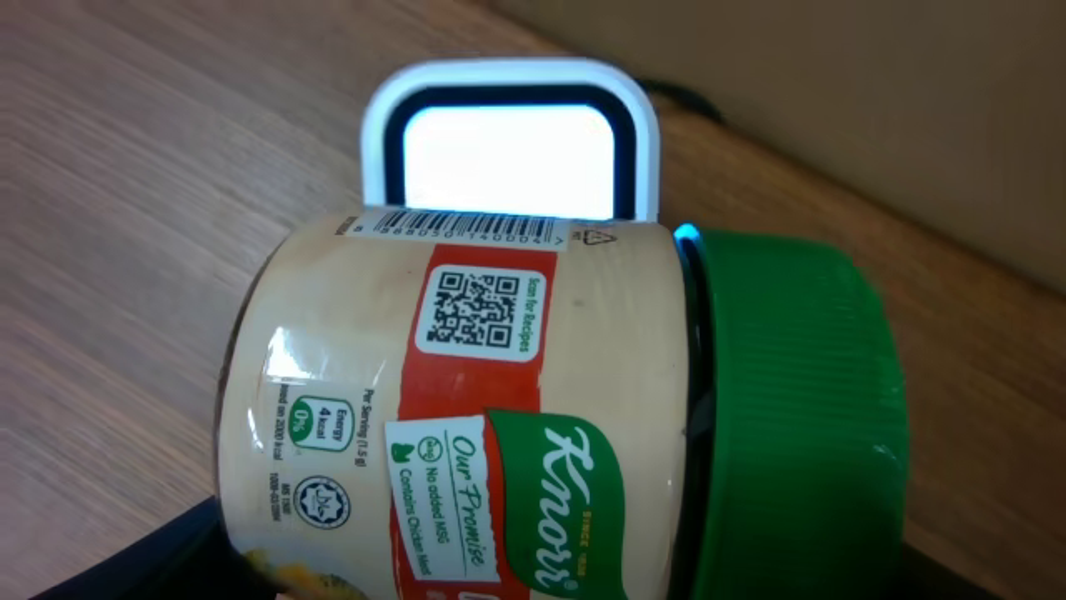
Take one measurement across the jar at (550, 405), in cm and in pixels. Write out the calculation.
True span: about 8.3 cm
Edges: (219, 401), (903, 410)
Span in the image = sqrt((903 - 219)^2 + (410 - 401)^2) = 684 px
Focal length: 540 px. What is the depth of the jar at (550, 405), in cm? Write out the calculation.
Depth = focal length * true span / span in the image = 540 * 8.3 / 684 = 6.6 cm
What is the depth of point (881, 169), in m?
0.23
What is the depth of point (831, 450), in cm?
6.1
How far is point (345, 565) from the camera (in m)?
0.07
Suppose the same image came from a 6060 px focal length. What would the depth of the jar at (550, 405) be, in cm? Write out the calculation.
Depth = focal length * true span / span in the image = 6060 * 8.3 / 684 = 73.5 cm
